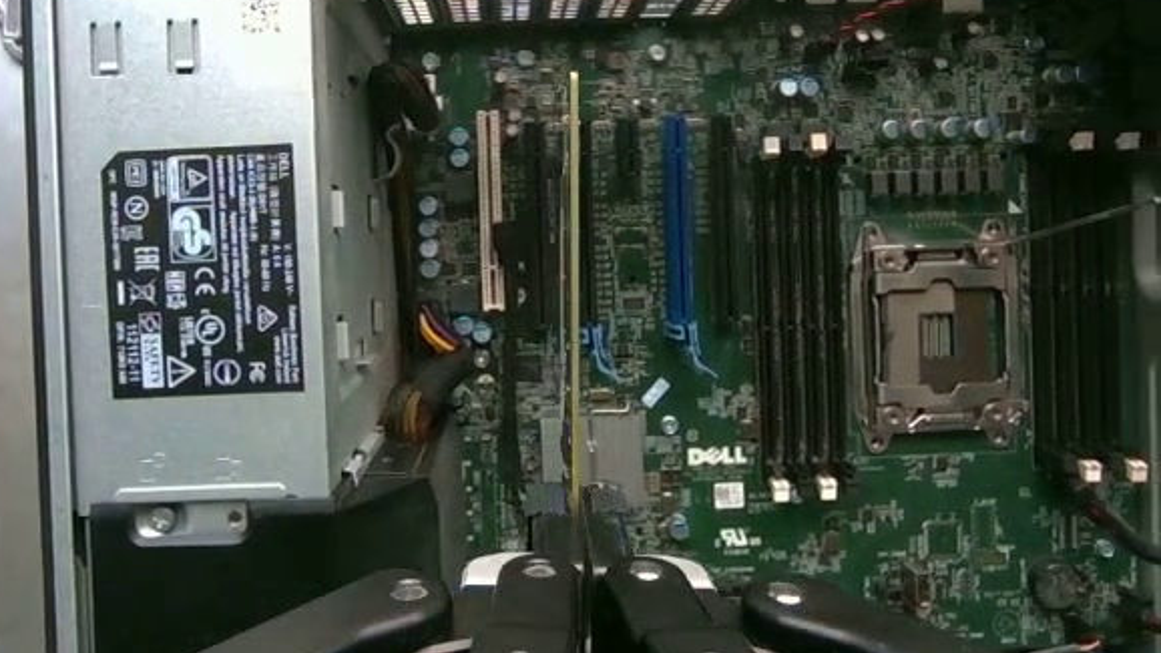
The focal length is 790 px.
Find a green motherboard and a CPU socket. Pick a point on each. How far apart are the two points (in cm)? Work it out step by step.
Green motherboard: at (810, 197), depth ≈ 34.8 cm
CPU socket: at (935, 342), depth ≈ 34.9 cm
Offset across the image ≈ 8.6 cm
Depth offset = 34.9 - 34.8 = 0.1 cm
Straight-line distance = √(offset across the image² + depth offset²) = √(8.6² + 0.1²) = 8.6 cm
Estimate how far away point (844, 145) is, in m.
0.332
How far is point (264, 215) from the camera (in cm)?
20.5
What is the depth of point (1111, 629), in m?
0.352
